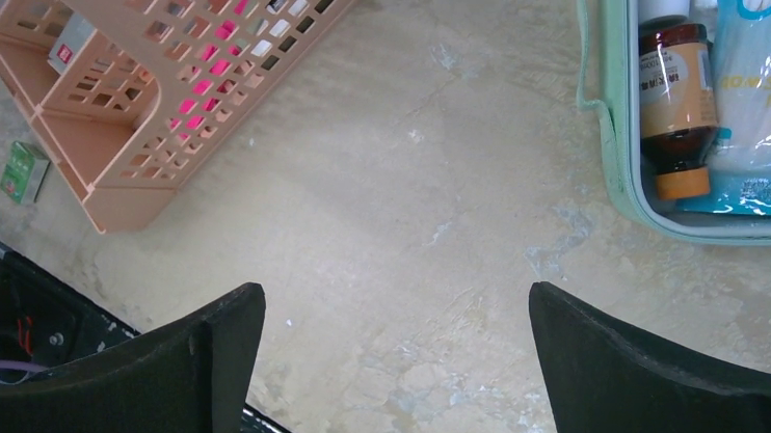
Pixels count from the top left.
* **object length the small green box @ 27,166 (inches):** 2.5
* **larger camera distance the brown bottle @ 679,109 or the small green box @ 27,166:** small green box
